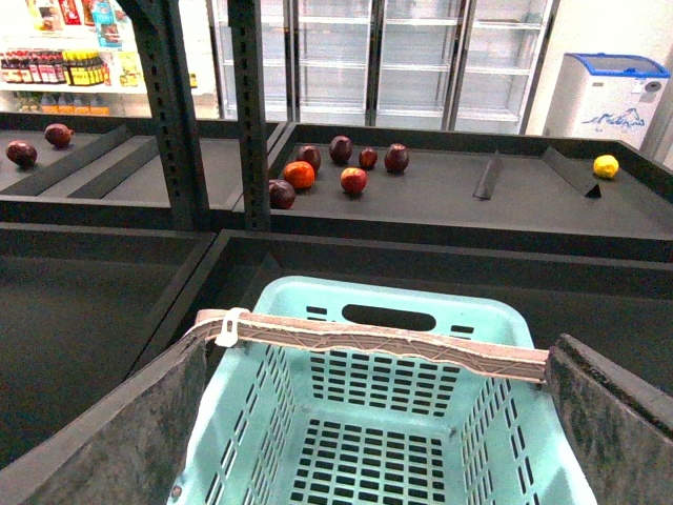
the yellow fruit located at (x=605, y=166) vs the spot at pixel (x=178, y=451) depth delta	1263mm
the spot at pixel (x=589, y=428)/the spot at pixel (x=276, y=458) closer to camera	the spot at pixel (x=589, y=428)
sensor-to-spot at pixel (x=280, y=271) distance	839mm
depth to the spot at pixel (x=328, y=462)	496mm
